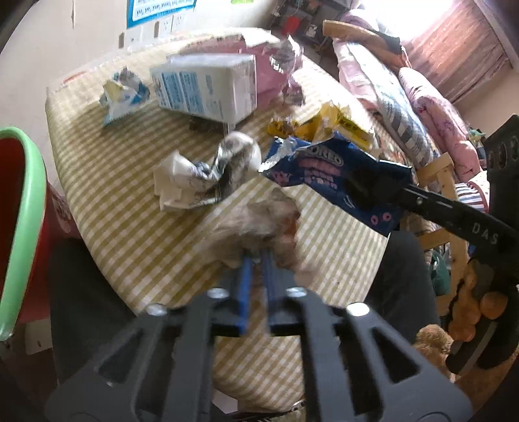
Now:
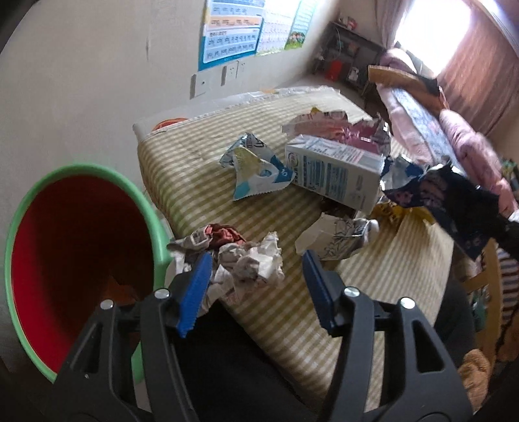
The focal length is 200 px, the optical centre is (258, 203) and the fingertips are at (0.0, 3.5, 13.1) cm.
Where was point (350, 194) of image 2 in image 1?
[207, 102]
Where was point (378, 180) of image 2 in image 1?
[229, 78]
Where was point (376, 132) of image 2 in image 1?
[279, 50]
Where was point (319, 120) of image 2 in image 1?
[209, 46]
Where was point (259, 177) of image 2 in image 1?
[119, 104]
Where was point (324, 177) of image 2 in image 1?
[181, 90]
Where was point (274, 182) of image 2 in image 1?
[130, 104]
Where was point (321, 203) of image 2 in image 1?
[192, 124]
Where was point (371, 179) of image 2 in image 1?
[219, 77]
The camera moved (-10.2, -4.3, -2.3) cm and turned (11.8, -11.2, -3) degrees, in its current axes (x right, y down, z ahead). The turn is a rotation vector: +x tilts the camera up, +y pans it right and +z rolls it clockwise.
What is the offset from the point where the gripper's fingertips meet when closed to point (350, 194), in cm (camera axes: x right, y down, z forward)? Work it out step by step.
Same point in image 1: (207, 102)
Lens distortion: too large to triangulate
Depth by eye ~ 18.8 cm
Right of the camera ~ 9.4 cm
Down from the camera ~ -0.9 cm
From the fingertips = (right, down, depth) - fingertips = (9.4, -0.9, 18.8) - (0.0, 3.5, 13.1) = (9.4, -4.4, 5.7) cm
Between the fingers? no
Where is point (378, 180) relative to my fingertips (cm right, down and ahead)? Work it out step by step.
Same point in image 1: (229, 78)
Lens distortion: too large to triangulate
Depth by eye ~ 15.8 cm
Right of the camera ~ 11.0 cm
Down from the camera ~ -2.1 cm
From the fingertips = (right, down, depth) - fingertips = (11.0, -2.1, 15.8) - (0.0, 3.5, 13.1) = (11.0, -5.6, 2.7) cm
Between the fingers? no
